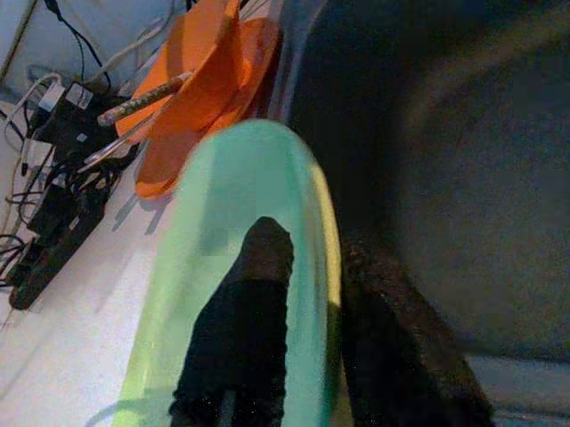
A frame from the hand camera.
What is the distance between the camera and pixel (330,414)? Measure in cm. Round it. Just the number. 7
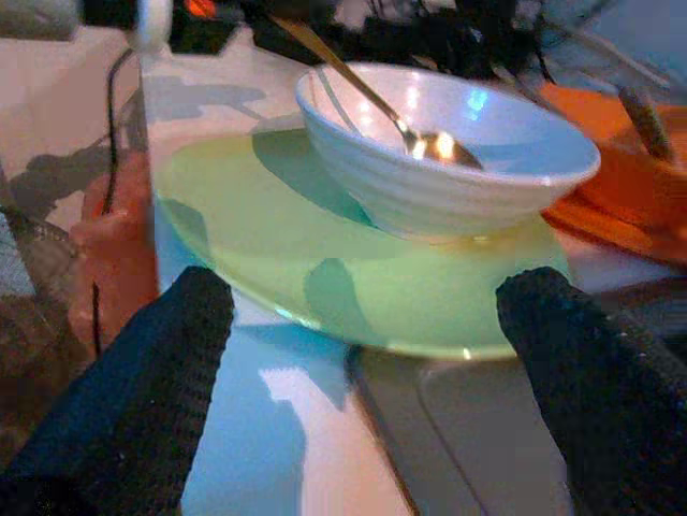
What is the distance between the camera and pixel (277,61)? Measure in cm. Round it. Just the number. 55
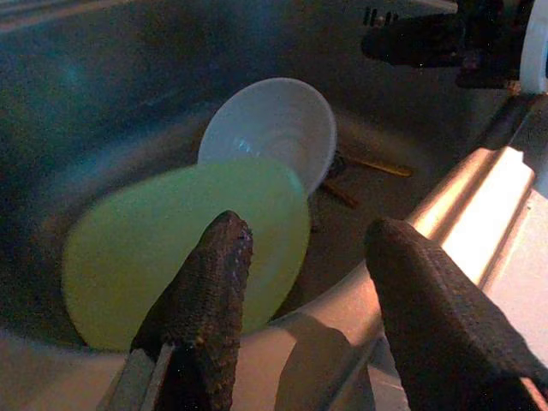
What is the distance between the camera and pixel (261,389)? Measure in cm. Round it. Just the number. 10
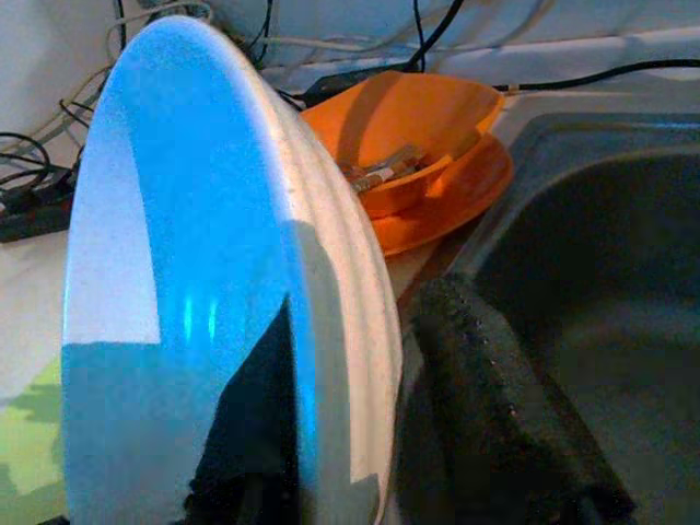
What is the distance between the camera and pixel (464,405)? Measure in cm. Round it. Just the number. 7
